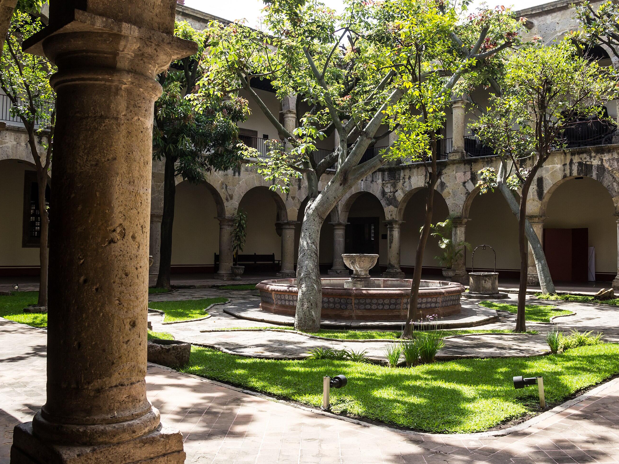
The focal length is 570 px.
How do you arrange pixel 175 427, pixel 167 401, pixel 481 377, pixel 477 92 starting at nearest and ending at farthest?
1. pixel 175 427
2. pixel 167 401
3. pixel 481 377
4. pixel 477 92

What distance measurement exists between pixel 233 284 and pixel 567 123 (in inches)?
421

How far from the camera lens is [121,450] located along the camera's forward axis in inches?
102

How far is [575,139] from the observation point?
1841cm

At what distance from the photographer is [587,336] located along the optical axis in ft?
27.2

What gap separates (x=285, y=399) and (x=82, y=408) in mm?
2789

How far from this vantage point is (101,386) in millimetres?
2615

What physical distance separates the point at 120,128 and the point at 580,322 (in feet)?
33.0

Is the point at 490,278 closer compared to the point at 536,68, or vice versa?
the point at 536,68

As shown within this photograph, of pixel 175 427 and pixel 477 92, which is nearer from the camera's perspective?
pixel 175 427

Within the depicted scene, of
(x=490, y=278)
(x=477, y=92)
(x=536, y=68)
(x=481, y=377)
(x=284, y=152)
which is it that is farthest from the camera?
(x=477, y=92)

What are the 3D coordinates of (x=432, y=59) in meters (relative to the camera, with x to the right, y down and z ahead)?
(1.92, -2.70, 8.81)

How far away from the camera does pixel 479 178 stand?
18213 mm

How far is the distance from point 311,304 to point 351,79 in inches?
223

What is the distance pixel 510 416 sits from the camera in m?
4.62

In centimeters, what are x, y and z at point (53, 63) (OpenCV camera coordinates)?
(-127, -84, 285)

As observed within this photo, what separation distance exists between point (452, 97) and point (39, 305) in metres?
14.7

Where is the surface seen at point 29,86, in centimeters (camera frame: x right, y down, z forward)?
(-501, -261, 1034)

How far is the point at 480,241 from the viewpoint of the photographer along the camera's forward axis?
22.4 meters

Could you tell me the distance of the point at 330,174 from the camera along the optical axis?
22.1m

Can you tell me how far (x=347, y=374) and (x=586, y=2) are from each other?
37.6 ft

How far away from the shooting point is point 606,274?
19.7m
